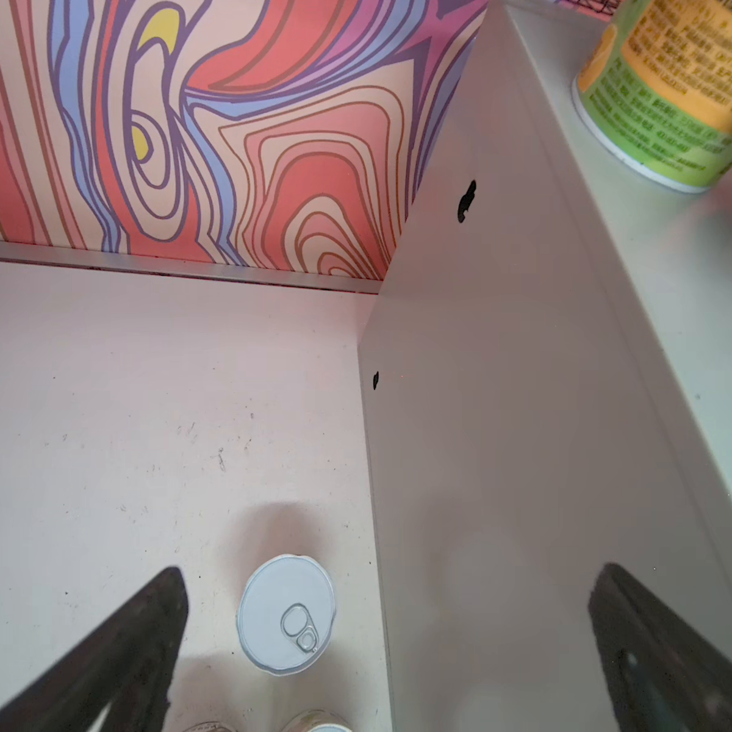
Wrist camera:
Question: 4.7 cm wide hole, the white-lidded can @ (x=288, y=598) pass or not
(Y/N)
Answer: N

